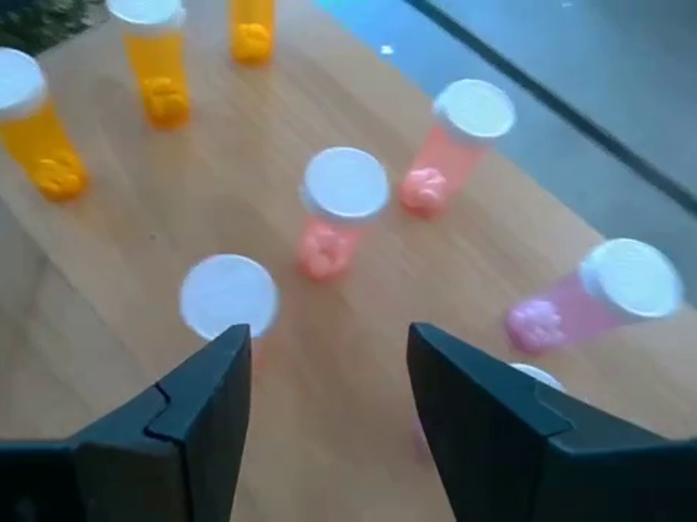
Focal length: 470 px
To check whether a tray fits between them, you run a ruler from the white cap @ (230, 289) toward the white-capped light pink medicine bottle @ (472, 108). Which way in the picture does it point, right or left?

Right

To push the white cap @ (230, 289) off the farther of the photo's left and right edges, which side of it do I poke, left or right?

Left

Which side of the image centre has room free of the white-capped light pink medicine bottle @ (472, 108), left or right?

Left

